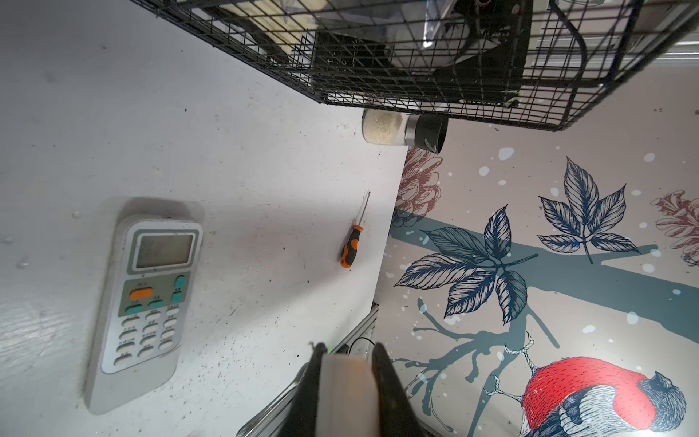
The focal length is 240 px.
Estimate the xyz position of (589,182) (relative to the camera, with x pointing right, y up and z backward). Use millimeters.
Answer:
(539, 62, -547)

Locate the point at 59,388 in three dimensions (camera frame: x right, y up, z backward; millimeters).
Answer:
(-188, -108, -161)

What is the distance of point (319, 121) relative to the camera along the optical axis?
321 mm

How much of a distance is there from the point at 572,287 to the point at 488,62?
1.995 feet

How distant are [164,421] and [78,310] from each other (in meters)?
0.147

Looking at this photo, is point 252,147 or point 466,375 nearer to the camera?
point 252,147

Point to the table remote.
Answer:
(144,303)

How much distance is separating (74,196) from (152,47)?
0.323 feet

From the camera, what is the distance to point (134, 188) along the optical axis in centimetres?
16.8

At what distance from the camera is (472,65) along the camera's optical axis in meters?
0.210

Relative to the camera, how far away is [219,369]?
0.277m

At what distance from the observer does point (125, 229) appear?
0.158 metres

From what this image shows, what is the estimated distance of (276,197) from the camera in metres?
0.287

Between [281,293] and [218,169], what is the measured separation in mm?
189

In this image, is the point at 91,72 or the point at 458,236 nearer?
the point at 91,72

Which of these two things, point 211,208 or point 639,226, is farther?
point 639,226

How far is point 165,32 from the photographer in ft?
0.533

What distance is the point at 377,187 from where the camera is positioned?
1.815 ft
